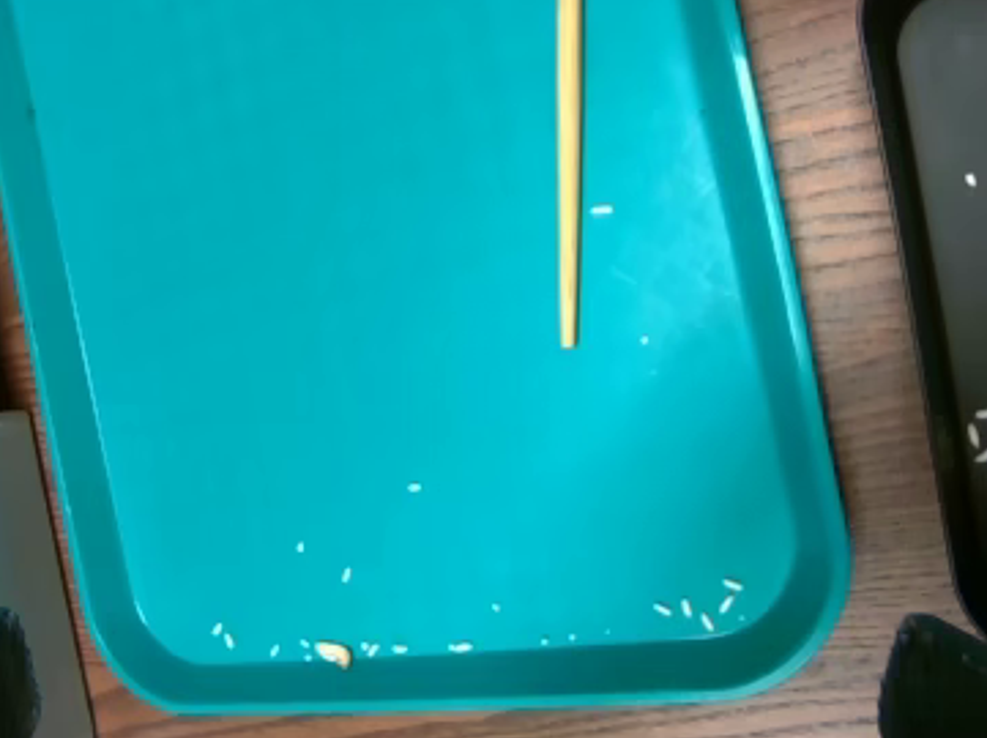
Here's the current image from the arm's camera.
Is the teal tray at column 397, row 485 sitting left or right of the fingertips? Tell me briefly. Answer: left
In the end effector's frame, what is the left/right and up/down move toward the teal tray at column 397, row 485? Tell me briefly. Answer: You'd move 2.2 centimeters to the left and 11.1 centimeters down.
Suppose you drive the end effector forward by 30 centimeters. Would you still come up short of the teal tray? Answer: no
